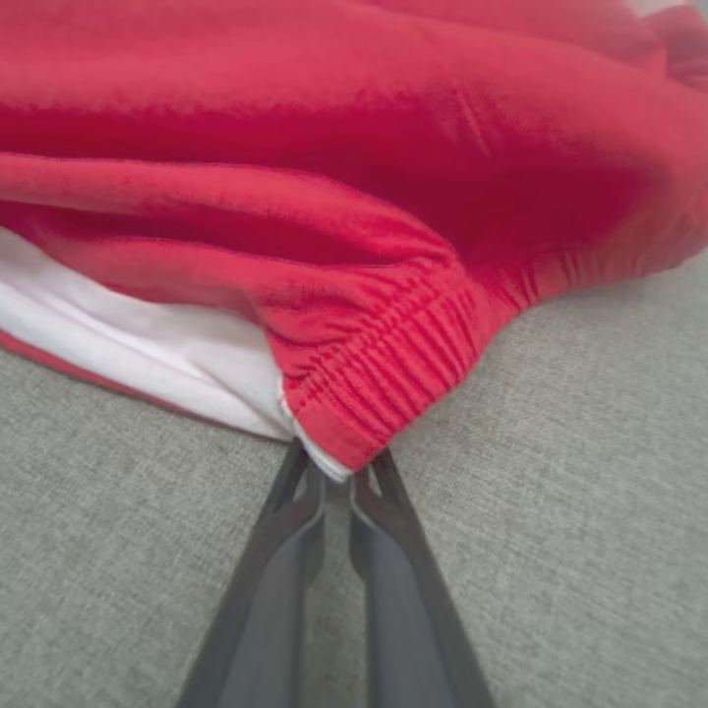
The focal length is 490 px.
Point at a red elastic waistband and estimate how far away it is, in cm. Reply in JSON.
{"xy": [381, 374], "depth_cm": 8.9}
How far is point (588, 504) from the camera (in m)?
0.102
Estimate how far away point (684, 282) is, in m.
0.142
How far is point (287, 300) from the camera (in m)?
0.094
